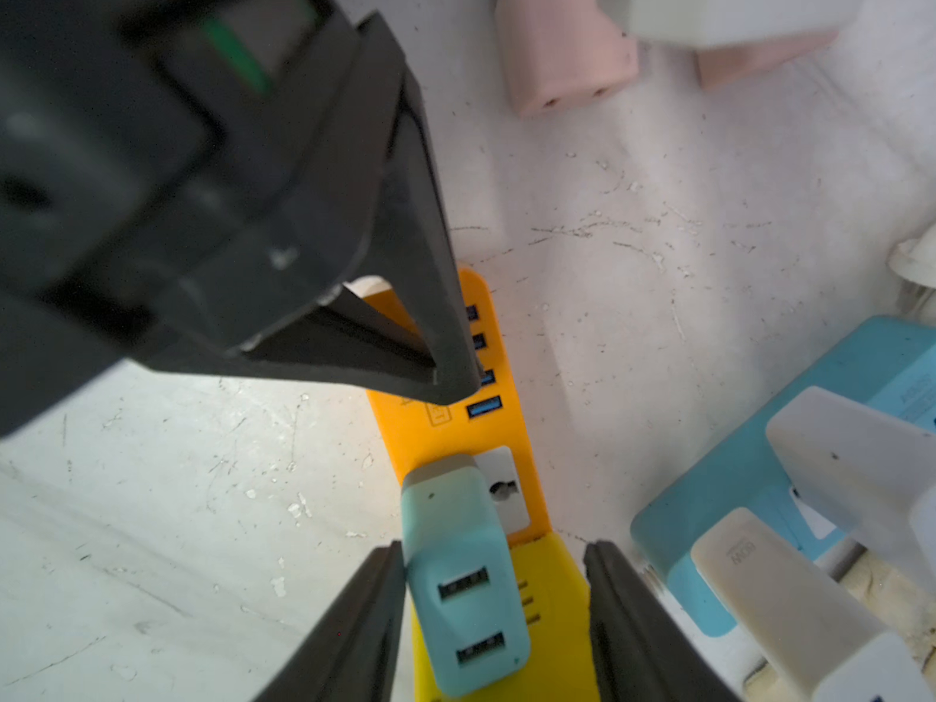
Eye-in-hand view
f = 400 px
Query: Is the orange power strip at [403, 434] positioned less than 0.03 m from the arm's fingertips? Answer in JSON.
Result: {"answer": false}
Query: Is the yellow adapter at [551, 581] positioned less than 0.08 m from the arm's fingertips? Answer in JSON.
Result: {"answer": true}
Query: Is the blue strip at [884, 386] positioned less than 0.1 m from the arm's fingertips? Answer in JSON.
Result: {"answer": false}
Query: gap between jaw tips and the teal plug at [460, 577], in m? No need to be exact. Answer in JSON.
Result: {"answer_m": 0.01}
